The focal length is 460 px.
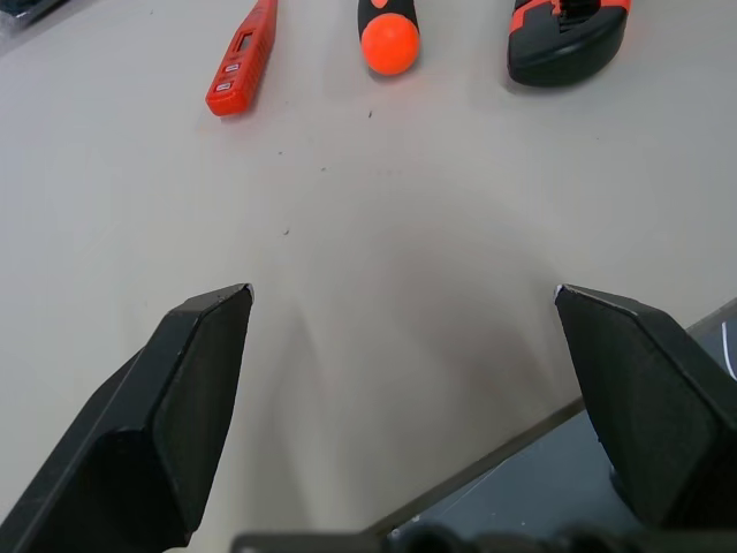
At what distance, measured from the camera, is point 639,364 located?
0.071 meters

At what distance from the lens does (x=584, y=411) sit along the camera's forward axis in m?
0.099

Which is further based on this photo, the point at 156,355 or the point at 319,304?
the point at 319,304

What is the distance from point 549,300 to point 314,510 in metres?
0.074

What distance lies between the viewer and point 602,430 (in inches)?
3.16

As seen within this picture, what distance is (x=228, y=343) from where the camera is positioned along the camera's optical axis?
0.089 meters

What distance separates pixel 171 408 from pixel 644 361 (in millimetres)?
71

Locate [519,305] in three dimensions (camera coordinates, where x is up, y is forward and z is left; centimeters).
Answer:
(-0.7, 11.1, -3.7)

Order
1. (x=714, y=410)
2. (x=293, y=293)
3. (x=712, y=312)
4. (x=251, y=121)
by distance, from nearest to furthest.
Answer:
(x=714, y=410)
(x=712, y=312)
(x=293, y=293)
(x=251, y=121)

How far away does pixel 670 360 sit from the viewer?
0.214ft

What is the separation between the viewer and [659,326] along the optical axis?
7.1 cm

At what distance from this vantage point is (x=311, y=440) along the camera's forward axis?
10.9 cm

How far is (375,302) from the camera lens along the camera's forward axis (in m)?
0.123

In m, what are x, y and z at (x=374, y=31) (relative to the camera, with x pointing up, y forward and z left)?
(0.089, 0.164, -0.003)

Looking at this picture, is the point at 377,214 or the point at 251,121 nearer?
the point at 377,214

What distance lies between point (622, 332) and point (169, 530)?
78 millimetres

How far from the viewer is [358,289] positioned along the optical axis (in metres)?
0.127

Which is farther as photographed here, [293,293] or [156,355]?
[293,293]

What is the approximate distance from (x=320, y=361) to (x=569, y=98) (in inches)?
4.36

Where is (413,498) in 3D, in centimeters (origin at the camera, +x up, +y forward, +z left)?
(-4.8, 9.8, -1.0)

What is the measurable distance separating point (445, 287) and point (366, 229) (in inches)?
1.28

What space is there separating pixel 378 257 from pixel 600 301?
0.063 metres

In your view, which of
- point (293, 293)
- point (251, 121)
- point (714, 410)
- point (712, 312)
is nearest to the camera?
point (714, 410)
